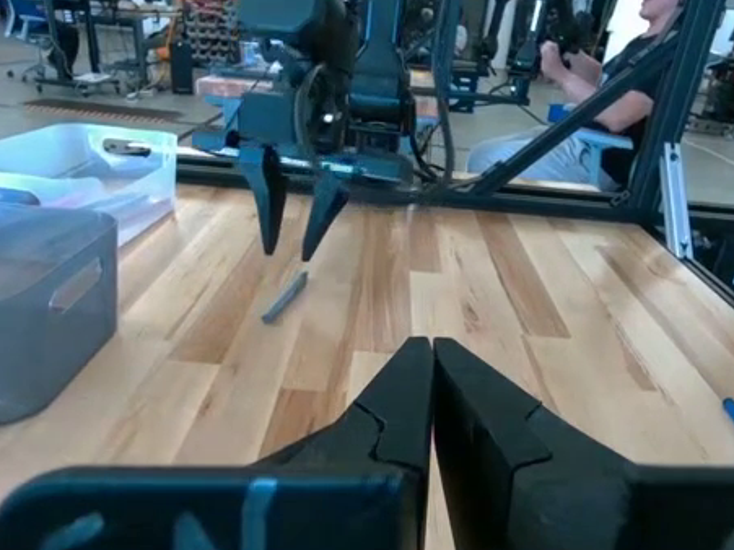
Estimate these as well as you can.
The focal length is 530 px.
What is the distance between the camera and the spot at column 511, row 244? 23.6 inches
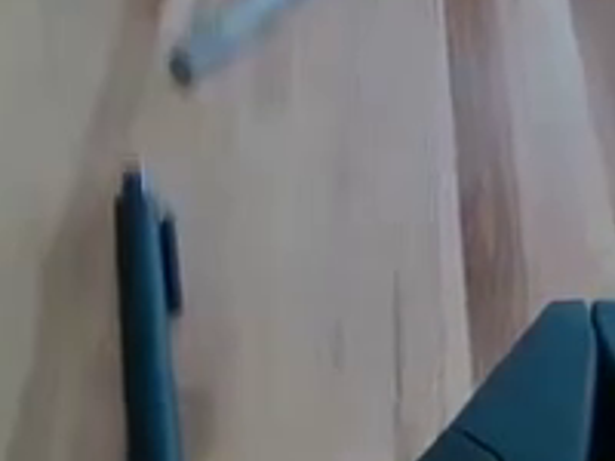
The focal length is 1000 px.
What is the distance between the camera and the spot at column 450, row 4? 12.8 inches
